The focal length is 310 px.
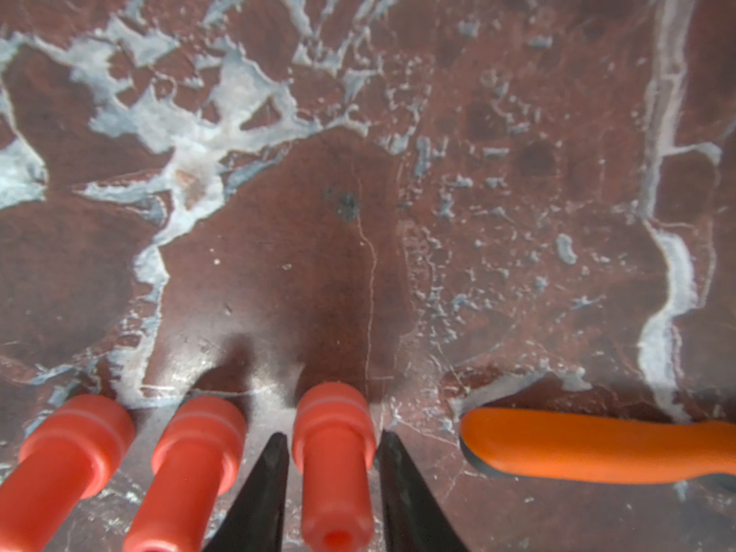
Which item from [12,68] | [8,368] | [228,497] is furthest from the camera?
[228,497]

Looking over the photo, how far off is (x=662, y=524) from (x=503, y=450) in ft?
0.358

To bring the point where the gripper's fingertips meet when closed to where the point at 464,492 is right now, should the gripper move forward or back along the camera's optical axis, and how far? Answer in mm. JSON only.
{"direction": "forward", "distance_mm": 34}

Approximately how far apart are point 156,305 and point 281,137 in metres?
0.061

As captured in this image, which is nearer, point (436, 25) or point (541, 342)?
point (436, 25)

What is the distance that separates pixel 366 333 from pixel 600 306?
0.076 metres

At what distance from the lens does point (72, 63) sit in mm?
67

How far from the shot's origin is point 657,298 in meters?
0.112

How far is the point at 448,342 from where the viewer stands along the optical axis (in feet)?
0.349

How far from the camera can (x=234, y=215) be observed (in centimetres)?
8.4

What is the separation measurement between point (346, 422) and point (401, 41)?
97 mm

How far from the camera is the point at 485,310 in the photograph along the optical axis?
10.5cm

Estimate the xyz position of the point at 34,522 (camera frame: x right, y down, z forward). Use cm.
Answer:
(-8.3, 5.7, 6.8)

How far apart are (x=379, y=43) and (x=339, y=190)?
34 millimetres

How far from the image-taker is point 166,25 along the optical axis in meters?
0.068

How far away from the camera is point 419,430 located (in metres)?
0.116

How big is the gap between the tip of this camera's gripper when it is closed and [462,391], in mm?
48

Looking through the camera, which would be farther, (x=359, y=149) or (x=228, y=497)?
(x=228, y=497)

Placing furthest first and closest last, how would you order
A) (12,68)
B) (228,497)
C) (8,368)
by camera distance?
(228,497)
(8,368)
(12,68)

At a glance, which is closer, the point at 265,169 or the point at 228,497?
the point at 265,169

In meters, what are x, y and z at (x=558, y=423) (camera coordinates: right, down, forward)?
(0.061, 0.045, 0.109)

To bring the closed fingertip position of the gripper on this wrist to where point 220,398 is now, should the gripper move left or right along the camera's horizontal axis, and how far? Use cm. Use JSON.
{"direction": "left", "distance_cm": 4.0}

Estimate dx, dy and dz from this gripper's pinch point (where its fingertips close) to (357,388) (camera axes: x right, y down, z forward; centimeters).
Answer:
(0.7, -1.3, 1.2)

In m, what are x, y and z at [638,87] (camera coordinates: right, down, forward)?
(0.070, -0.046, 0.090)

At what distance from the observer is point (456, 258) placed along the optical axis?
0.098 metres

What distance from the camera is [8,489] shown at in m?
0.069

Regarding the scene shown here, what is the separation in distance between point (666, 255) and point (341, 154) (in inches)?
4.12
